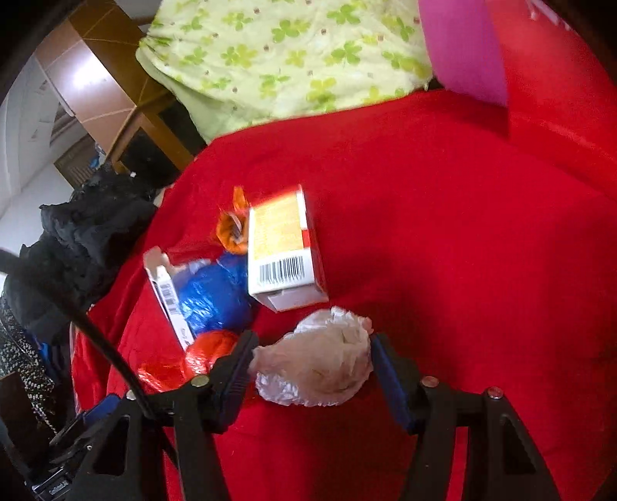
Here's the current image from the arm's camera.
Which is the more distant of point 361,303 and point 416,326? point 361,303
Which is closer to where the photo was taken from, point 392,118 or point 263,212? point 263,212
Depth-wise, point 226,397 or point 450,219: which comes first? point 226,397
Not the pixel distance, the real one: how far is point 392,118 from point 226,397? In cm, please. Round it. 43
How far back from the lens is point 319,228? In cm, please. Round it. 24
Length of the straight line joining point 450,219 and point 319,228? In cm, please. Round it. 13
